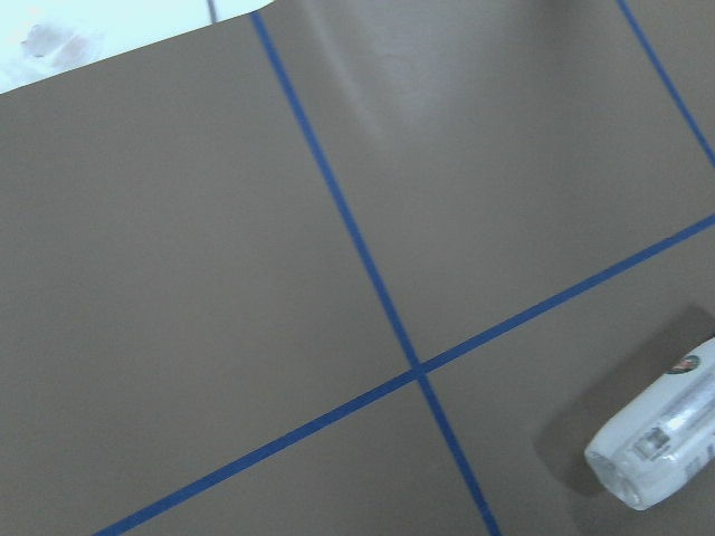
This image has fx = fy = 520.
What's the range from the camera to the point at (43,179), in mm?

about 474 mm

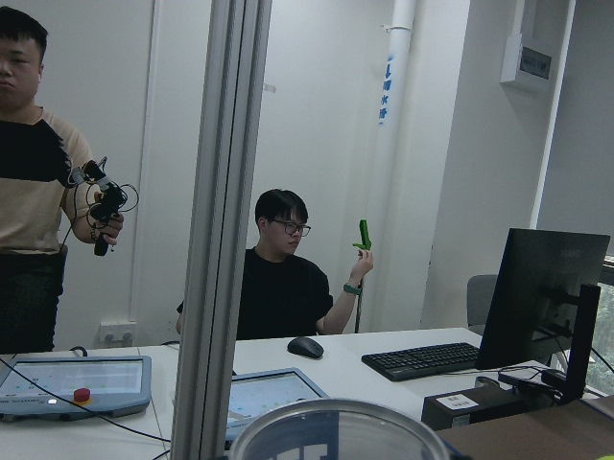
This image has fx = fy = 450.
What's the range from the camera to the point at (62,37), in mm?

about 2104 mm

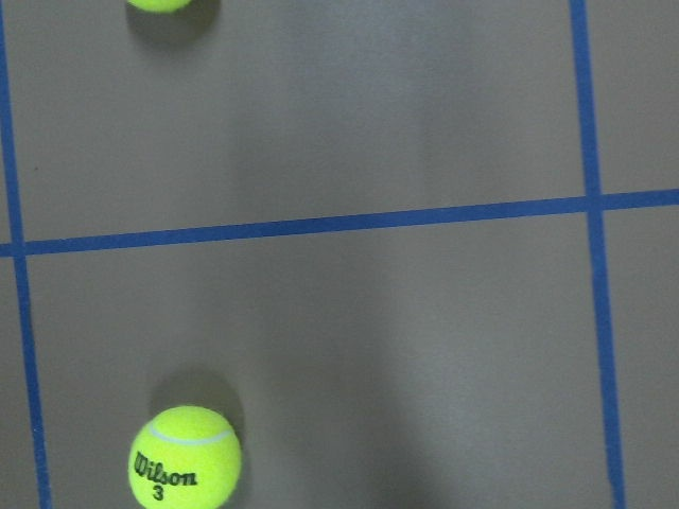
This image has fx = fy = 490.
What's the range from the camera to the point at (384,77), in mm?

about 327 mm

